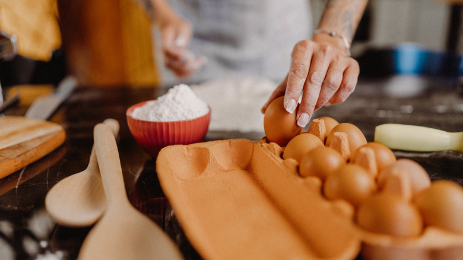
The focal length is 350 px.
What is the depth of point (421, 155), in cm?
54.7
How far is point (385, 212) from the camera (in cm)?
29.6
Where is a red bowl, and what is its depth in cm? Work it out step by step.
Location: (166, 131)
Edges: (130, 131), (207, 130)
Apparent size = √((207 - 130)² + (131 - 130)²) = 77 px
True size ≈ 10.8 cm
Distance from the camera = focal length · true size / apparent size = 350 · 10.8 / 77 = 49.1 cm
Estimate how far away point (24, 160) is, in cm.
50.6
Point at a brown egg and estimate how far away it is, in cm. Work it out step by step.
Location: (389, 216)
Edges: (358, 209), (422, 223)
Apparent size = √((422 - 358)² + (223 - 209)²) = 66 px
True size ≈ 5.6 cm
Distance from the camera = focal length · true size / apparent size = 350 · 5.6 / 66 = 29.7 cm
